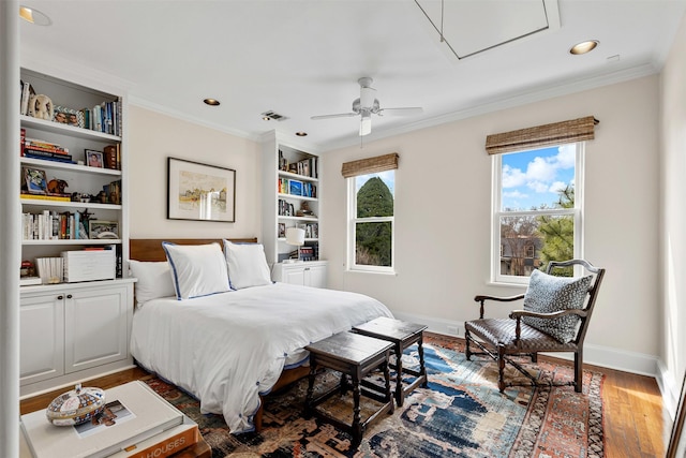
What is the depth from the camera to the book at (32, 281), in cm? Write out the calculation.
Edges: (19, 282), (41, 280)
Real size across the line of sight ≈ 16.8 cm
Size in the image = √((41 − 19)² + (282 − 280)²) = 22 px
Focal length ≈ 330 px
Depth = focal length × real size / size in the image = 330 × 16.8 / 22 = 252.0 cm
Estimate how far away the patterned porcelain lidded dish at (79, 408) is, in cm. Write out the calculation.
Edges: (49, 422), (103, 389)
Real size across the line of sight ≈ 21.0 cm
Size in the image = √((103 − 49)² + (422 − 389)²) = 63 px
Depth = focal length × real size / size in the image = 330 × 21.0 / 63 = 110.0 cm
